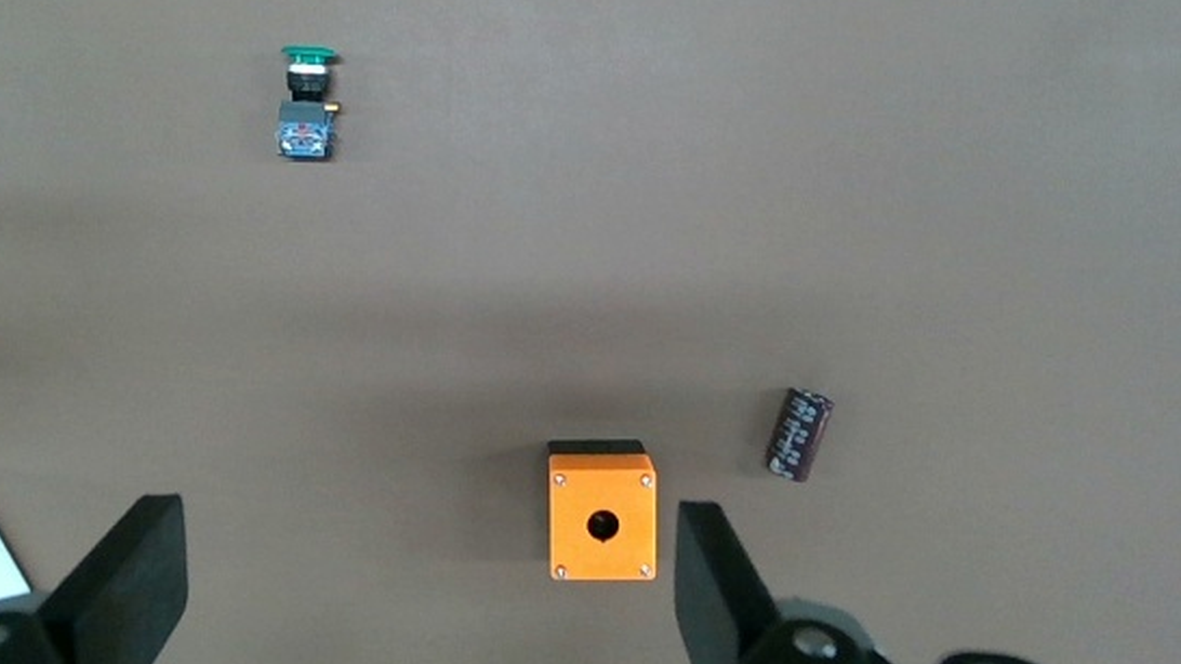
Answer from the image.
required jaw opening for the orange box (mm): 72
